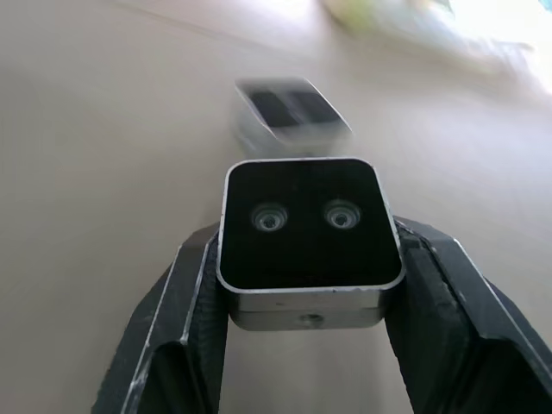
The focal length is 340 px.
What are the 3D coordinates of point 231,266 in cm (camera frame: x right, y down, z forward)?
(-0.9, 1.3, 7.4)

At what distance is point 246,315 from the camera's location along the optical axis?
0.248 ft

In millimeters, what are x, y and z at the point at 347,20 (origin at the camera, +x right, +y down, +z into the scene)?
(73, -184, 338)

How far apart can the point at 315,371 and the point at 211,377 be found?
0.117ft

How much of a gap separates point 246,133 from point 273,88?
33mm

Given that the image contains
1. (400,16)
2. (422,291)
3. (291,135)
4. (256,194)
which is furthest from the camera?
(400,16)

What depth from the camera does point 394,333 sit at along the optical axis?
0.08 metres

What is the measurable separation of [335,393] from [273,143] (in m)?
0.11

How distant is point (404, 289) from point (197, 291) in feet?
0.14

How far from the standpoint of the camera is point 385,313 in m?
0.08

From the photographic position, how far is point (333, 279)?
72mm

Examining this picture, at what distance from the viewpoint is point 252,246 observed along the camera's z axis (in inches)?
3.05

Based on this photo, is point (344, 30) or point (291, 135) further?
point (344, 30)

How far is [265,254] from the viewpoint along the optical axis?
7.6cm

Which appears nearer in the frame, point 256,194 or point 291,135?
point 256,194

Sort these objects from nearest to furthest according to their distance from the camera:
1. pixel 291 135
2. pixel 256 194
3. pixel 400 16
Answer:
pixel 256 194
pixel 291 135
pixel 400 16

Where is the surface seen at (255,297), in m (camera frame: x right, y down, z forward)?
(-0.004, 0.019, 0.071)

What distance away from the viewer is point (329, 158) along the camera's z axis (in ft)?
0.32

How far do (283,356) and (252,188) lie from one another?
4.6cm

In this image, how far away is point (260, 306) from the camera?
0.07m

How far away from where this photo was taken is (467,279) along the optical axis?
0.208 ft

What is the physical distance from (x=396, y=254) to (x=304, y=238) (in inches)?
0.81
